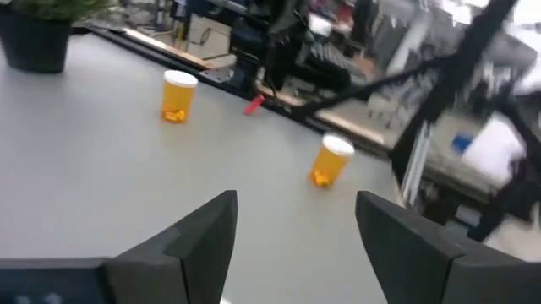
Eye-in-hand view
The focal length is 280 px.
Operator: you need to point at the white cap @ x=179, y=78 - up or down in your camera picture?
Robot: Up.
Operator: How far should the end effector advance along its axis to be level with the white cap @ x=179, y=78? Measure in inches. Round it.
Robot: 12in.
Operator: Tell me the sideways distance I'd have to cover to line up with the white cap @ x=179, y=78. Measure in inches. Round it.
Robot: Left 6in.
